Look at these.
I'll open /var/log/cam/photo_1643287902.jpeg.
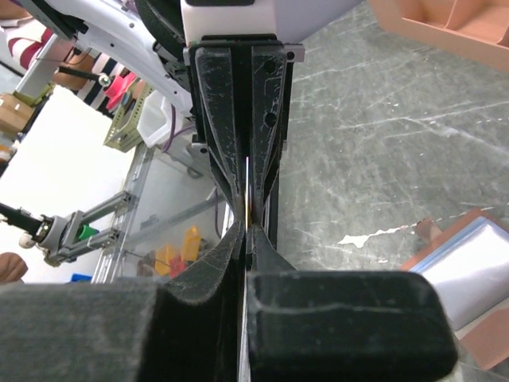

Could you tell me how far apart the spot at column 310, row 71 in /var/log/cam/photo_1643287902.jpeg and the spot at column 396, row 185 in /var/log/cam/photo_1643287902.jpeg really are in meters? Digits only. 0.339
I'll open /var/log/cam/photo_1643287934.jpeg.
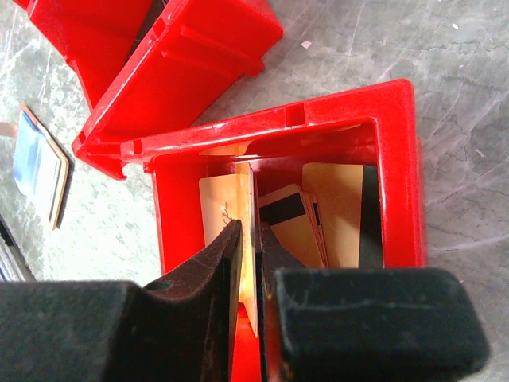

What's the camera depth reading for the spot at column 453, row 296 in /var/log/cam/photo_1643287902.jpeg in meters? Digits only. 0.286
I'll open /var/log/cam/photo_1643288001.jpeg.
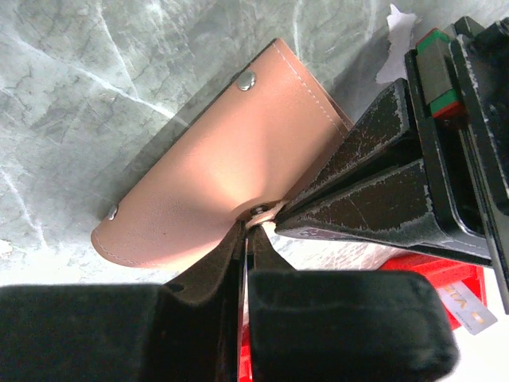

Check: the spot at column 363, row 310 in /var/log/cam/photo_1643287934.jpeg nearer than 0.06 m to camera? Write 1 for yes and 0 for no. 1
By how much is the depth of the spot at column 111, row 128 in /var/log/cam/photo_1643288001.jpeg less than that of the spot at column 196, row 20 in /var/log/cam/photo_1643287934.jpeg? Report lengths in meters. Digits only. 0.039
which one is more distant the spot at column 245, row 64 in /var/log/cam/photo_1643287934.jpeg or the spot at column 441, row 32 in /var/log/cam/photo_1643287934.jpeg spot at column 245, row 64 in /var/log/cam/photo_1643287934.jpeg
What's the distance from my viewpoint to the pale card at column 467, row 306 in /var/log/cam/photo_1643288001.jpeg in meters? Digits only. 0.316
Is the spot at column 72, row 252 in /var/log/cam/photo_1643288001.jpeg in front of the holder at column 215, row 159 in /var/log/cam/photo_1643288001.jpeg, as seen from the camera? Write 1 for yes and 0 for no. 0
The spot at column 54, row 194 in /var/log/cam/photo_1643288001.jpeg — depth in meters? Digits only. 0.114
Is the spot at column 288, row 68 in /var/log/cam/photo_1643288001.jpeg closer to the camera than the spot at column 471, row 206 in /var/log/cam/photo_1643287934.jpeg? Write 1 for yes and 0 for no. 1
